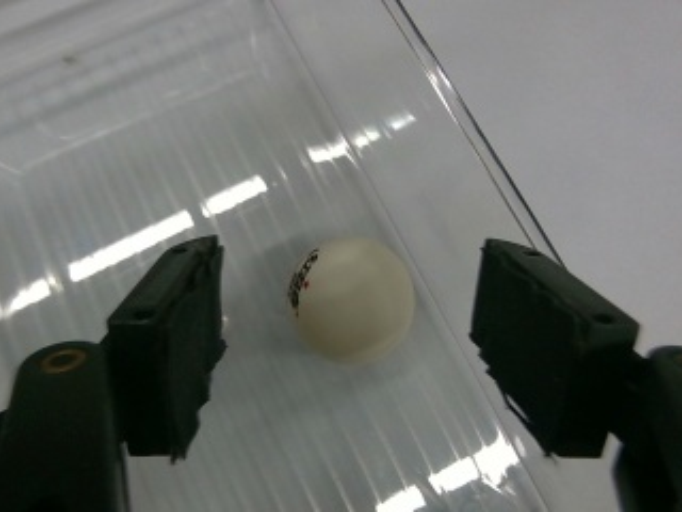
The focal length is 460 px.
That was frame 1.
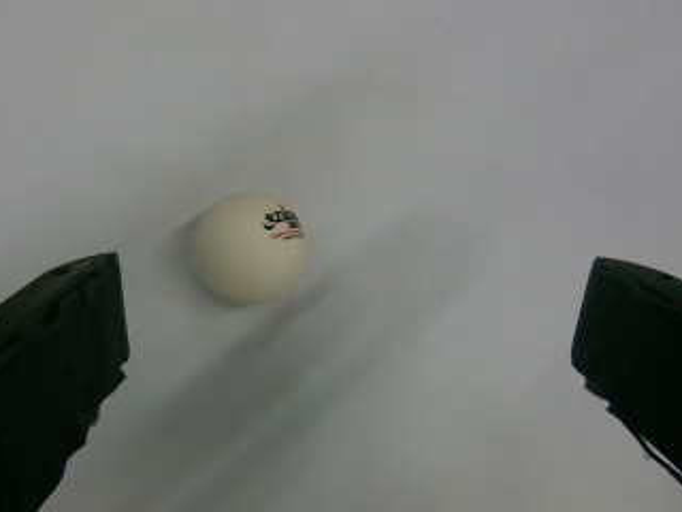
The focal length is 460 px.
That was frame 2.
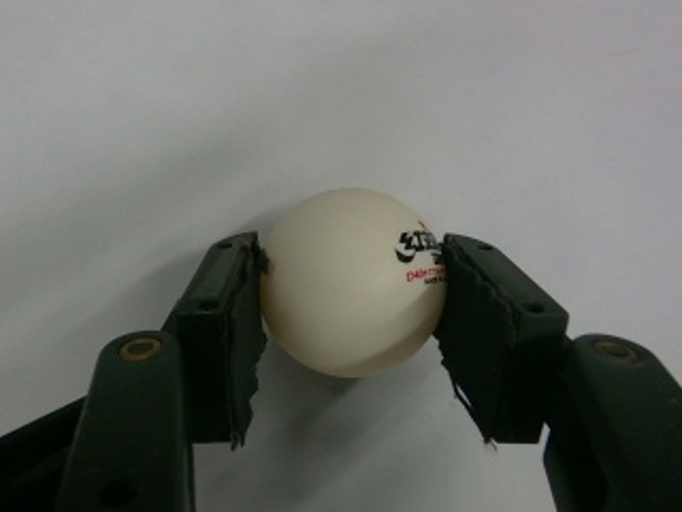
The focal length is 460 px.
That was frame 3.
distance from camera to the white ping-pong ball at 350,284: 7.3 centimeters
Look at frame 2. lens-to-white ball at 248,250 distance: 14.8 centimeters
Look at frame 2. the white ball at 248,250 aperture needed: 4.0 centimeters
